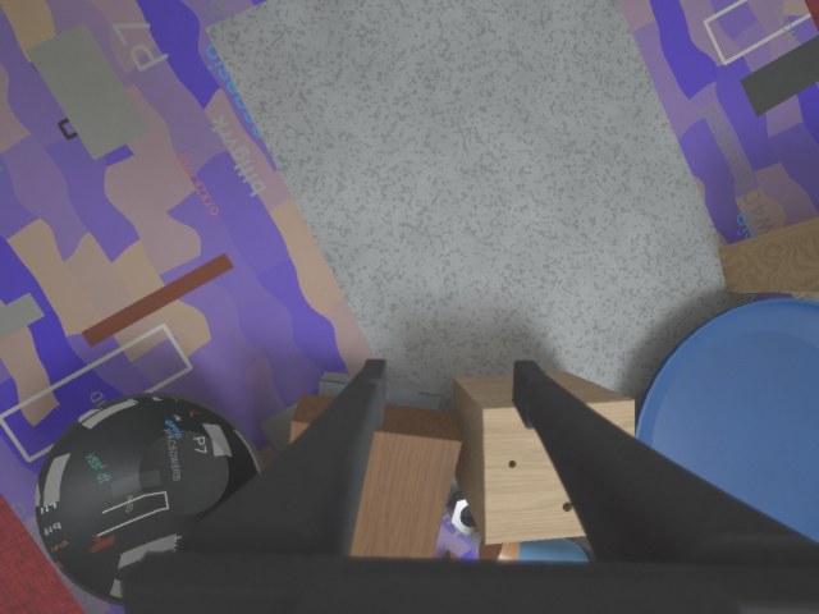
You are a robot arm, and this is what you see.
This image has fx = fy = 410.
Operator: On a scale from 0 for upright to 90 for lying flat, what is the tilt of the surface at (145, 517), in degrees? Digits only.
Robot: 46
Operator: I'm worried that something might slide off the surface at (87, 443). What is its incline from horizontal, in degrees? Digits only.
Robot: 50
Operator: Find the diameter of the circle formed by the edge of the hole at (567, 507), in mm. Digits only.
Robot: 6
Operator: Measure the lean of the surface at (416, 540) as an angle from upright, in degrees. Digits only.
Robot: 74
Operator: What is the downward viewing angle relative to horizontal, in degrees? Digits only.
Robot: 84
